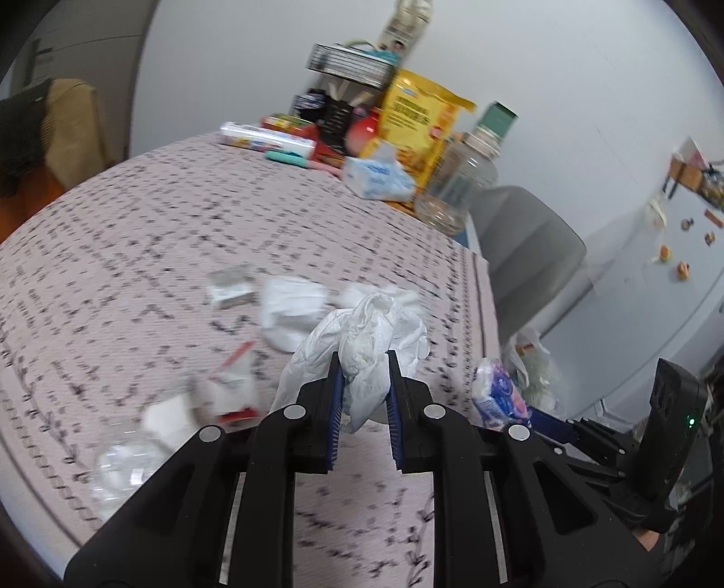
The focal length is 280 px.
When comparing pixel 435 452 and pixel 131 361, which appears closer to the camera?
pixel 435 452

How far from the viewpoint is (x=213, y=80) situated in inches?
33.10

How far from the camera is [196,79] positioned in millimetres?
841

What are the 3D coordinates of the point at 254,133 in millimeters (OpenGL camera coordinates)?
(-213, 312, -464)

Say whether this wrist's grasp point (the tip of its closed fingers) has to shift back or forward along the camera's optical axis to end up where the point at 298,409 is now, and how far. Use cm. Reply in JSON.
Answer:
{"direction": "back", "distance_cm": 5.3}

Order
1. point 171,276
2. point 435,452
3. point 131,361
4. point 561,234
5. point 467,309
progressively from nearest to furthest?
point 435,452, point 131,361, point 171,276, point 467,309, point 561,234

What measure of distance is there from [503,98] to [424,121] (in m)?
0.408

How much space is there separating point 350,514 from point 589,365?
1.109 m

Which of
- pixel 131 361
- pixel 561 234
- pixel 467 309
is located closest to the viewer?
pixel 131 361

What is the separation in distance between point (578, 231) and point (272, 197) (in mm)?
1095

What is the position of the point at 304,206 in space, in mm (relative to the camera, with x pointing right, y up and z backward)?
(-87, 130, -411)

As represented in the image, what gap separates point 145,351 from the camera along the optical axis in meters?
0.170

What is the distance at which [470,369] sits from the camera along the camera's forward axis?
0.306 m

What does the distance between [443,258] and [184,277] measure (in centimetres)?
39.7

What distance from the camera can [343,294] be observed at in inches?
11.41

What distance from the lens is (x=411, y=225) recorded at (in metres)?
0.511

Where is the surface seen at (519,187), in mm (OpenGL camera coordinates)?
(547, 353, -806)

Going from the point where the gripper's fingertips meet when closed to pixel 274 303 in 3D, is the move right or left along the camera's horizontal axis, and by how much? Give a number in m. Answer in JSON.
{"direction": "left", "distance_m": 0.065}

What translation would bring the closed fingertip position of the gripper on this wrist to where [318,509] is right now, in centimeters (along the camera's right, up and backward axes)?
(-3.0, -11.8, -1.7)

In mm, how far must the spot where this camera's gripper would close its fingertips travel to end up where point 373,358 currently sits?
25

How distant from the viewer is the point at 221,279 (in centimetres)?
24.3

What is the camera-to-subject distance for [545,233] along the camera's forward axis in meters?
0.700

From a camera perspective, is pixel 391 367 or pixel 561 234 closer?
pixel 391 367

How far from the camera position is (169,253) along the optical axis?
0.244 meters

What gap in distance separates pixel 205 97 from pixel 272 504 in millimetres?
1431

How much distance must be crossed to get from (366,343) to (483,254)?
2.830 feet

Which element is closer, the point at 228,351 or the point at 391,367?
the point at 391,367
